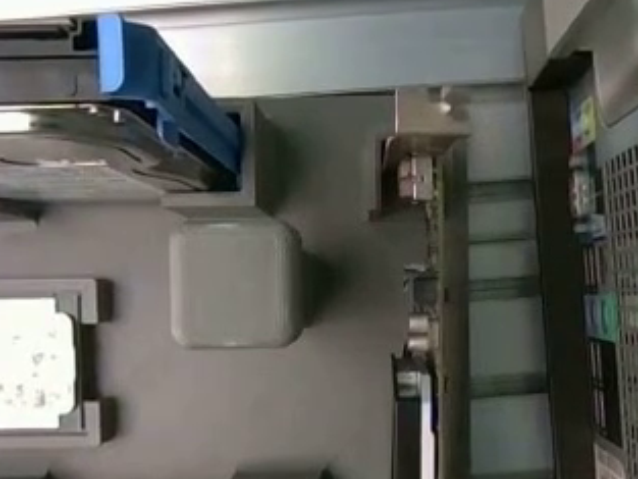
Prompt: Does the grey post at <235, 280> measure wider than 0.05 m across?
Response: No.

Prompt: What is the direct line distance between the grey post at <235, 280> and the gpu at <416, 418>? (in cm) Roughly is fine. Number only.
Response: 9

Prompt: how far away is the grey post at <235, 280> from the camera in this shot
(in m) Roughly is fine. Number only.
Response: 0.18

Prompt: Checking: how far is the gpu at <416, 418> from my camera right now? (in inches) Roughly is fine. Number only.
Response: 10

